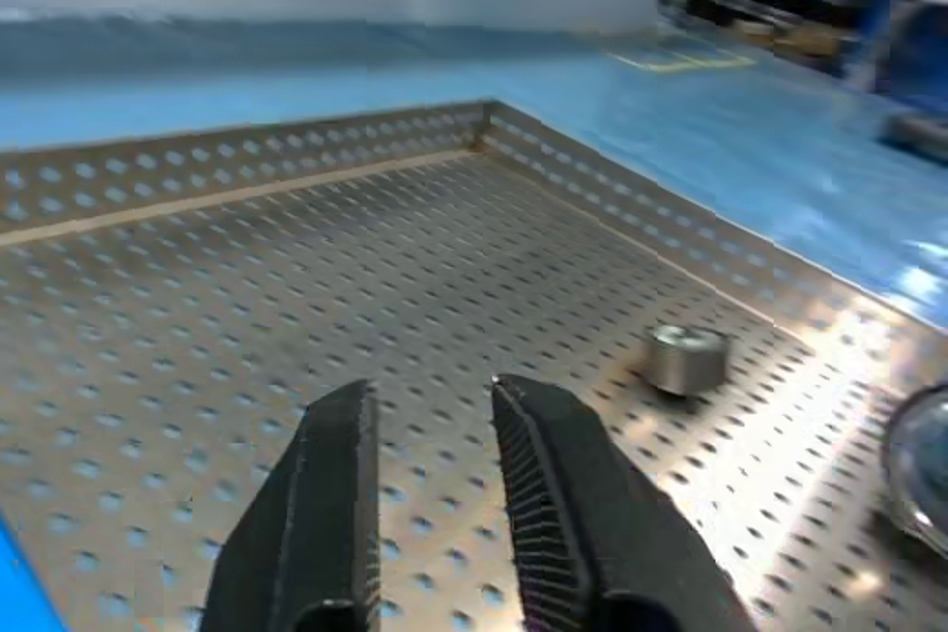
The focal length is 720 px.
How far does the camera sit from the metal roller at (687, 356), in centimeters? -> 31
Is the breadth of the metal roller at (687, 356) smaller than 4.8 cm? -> Yes.
